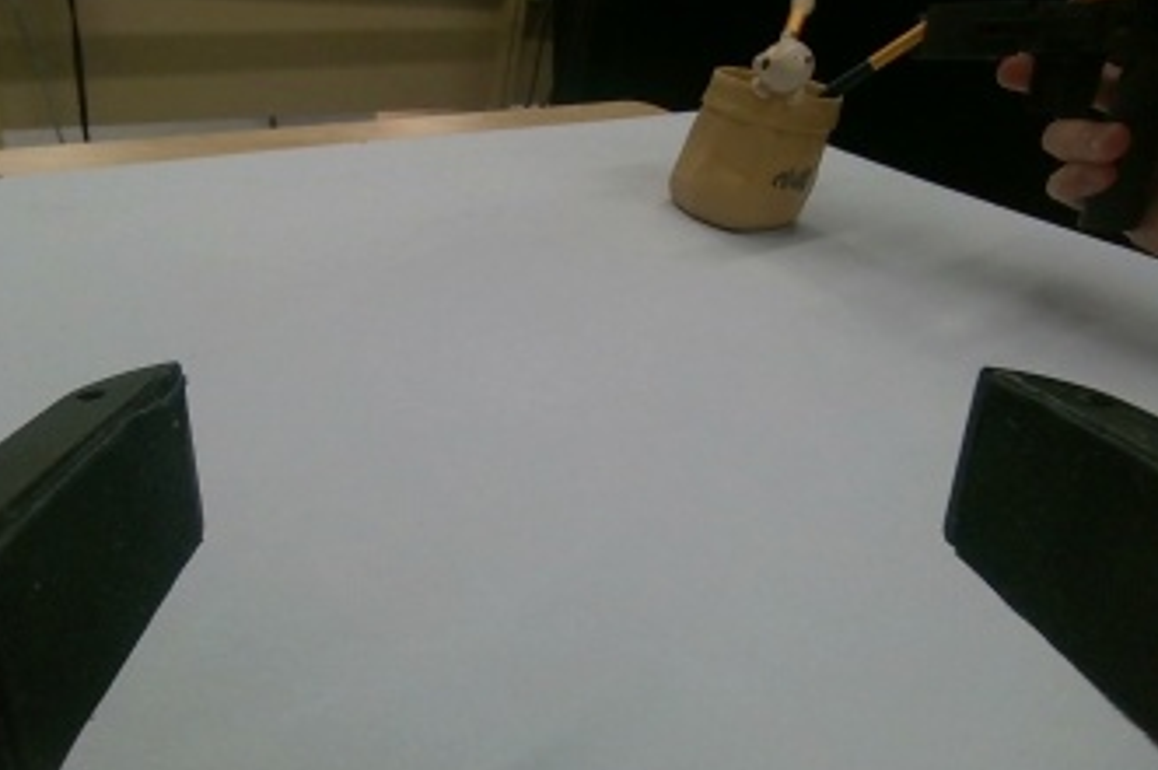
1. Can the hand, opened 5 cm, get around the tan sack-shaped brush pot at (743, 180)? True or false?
False
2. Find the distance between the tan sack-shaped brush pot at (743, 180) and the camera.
42.0 cm
